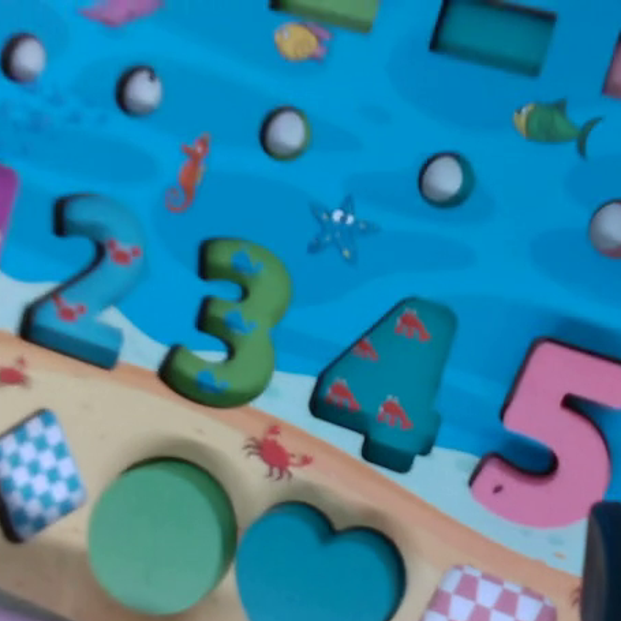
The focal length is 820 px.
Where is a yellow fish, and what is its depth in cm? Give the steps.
Location: (299, 41)
Edge pixels: (275, 41), (325, 41)
Apparent size = 325 - 275 = 50 px
Real size ≈ 1.2 cm
Distance = focal length * real size / apparent size = 820 * 1.2 / 50 = 19.7 cm
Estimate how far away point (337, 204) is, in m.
0.185
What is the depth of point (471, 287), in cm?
17.9
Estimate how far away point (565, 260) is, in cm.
17.5
